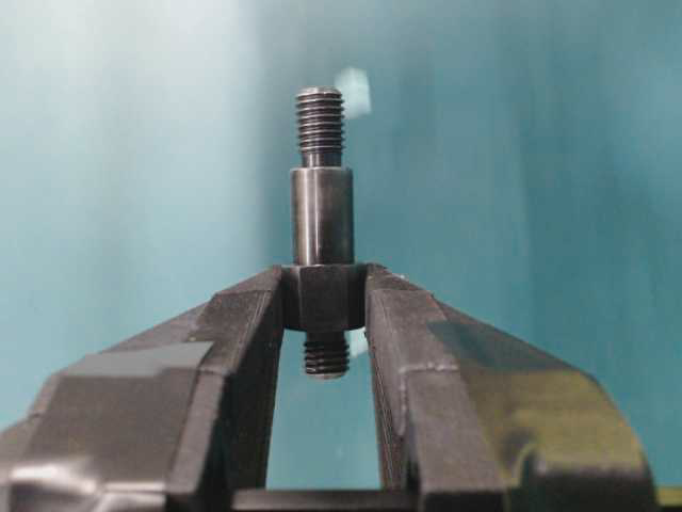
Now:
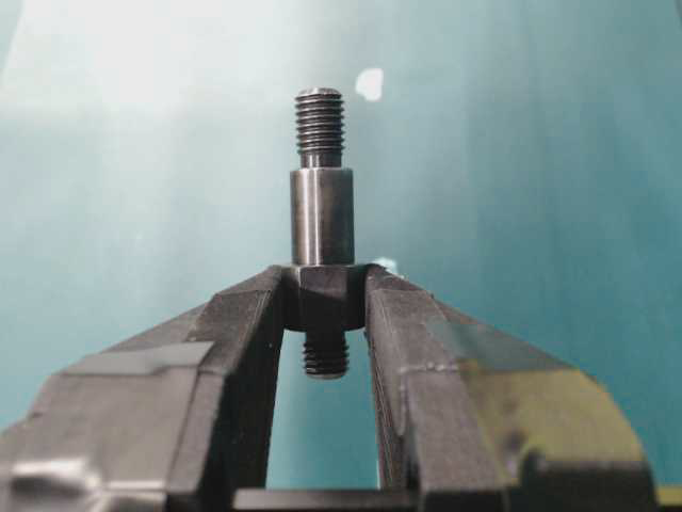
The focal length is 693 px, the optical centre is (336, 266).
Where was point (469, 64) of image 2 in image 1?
out of view
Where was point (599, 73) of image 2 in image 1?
out of view
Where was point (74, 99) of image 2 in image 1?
out of view
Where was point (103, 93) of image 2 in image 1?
out of view
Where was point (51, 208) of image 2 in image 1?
out of view
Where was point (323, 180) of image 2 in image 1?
moved
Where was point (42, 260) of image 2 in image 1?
out of view
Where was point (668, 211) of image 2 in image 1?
out of view
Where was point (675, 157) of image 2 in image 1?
out of view
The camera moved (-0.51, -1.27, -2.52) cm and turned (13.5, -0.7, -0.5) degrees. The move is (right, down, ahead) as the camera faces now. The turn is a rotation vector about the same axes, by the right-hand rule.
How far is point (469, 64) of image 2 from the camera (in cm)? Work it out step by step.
In image 1: out of view, so can't triangulate
Estimated depth ≈ 28.7 cm
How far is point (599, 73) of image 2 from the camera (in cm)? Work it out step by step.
In image 1: out of view, so can't triangulate
Estimated depth ≈ 27.9 cm
